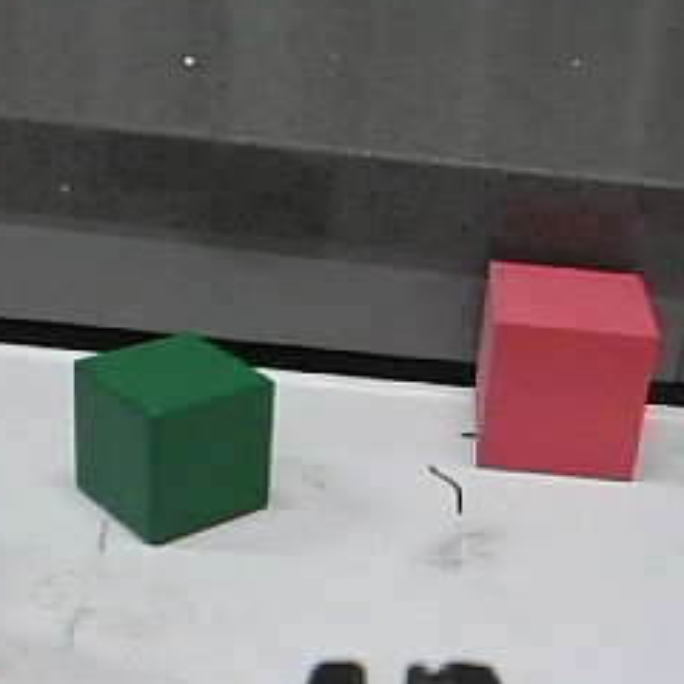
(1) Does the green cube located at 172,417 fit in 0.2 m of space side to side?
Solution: yes
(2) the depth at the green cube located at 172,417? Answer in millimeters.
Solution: approximately 436 mm
